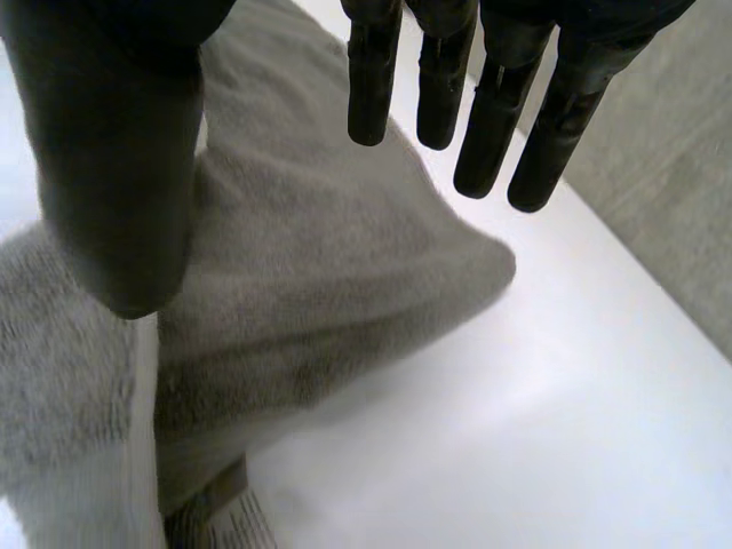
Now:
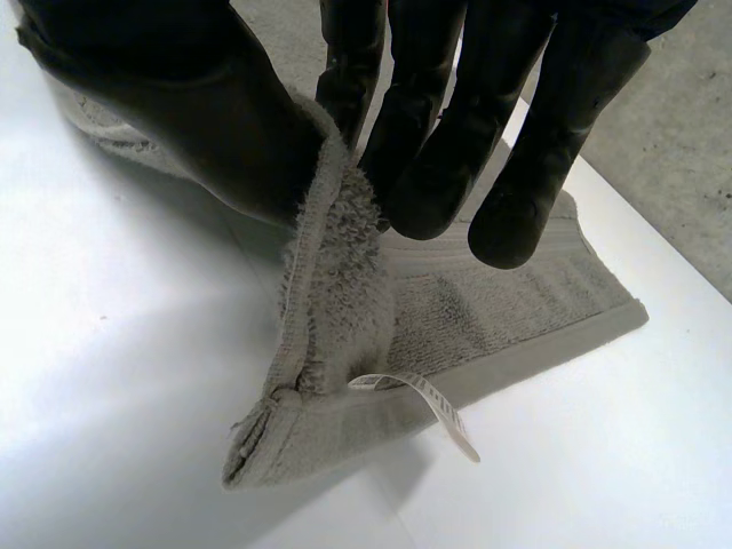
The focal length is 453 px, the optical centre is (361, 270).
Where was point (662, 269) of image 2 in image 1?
[708, 385]
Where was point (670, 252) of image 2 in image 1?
[720, 363]
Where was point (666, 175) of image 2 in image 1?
[718, 282]
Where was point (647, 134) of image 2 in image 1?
[699, 237]
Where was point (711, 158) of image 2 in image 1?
out of view
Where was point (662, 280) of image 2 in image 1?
[707, 400]
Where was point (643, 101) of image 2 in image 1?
[695, 204]
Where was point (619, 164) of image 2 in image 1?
[668, 263]
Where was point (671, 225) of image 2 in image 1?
[723, 334]
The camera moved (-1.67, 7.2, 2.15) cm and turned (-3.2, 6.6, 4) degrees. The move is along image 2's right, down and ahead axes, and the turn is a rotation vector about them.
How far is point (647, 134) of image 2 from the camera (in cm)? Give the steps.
In image 1: (699, 237)
Lens distortion: small
Corrected for the turn = (699, 237) rotated by (3.2, -6.6, -4) degrees = (622, 195)
Disparity in y = 195 - 134 = 61 px
Pixels from centre = 195 - 270 = -75 px
Depth = (focal length · move down - pixels from centre · move ahead) / disparity = (453 · 7.2 - (-75) · 2.15) / 61 = (3261.6 - (-161.25)) / 61 = 3422.85 / 61 = 56.1 cm
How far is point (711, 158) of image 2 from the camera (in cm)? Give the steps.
In image 1: out of view, so can't triangulate
Estimated depth ≈ 51.0 cm
